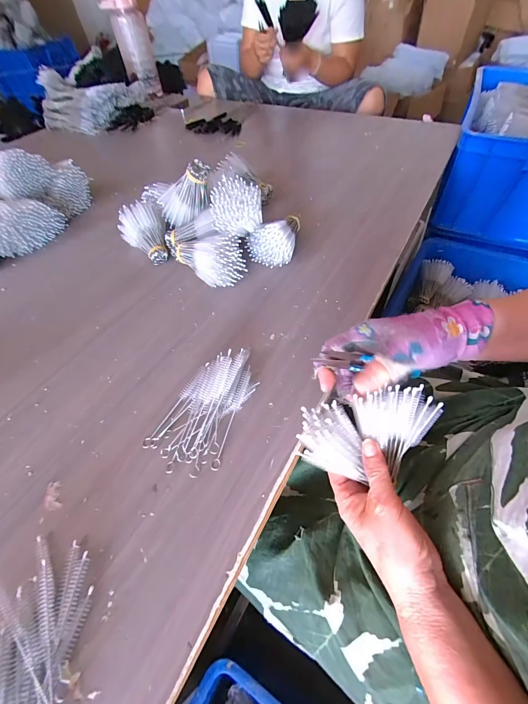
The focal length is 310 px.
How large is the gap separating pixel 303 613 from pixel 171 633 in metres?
0.144

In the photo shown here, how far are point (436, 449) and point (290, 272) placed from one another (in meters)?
0.315

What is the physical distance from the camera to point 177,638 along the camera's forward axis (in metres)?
0.248

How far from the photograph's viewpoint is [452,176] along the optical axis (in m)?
0.706

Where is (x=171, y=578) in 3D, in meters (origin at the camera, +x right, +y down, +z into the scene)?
(-0.076, 0.188, 0.269)

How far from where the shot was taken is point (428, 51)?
6.052 feet

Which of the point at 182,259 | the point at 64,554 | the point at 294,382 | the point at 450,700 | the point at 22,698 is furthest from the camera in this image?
the point at 182,259

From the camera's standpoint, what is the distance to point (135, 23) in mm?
1013

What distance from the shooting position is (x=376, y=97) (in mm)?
921

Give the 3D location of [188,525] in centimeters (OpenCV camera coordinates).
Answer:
(-6.7, 15.7, 29.1)

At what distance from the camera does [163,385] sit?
0.386 metres

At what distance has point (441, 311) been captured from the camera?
27.1 cm

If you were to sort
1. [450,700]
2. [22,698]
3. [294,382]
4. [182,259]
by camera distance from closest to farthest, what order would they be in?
1. [450,700]
2. [22,698]
3. [294,382]
4. [182,259]

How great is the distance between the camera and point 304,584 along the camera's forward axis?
0.330 m

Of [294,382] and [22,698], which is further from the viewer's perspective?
[294,382]

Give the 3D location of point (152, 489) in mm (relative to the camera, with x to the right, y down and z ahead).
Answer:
(-109, 134, 313)

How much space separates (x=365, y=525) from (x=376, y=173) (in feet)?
2.242

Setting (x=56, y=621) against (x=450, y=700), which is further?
(x=56, y=621)

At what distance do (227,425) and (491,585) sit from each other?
0.247 meters

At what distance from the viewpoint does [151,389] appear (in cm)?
38.3

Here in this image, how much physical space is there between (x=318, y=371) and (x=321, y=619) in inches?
9.71

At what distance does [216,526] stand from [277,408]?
12.7cm

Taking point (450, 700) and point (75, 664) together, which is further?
point (75, 664)
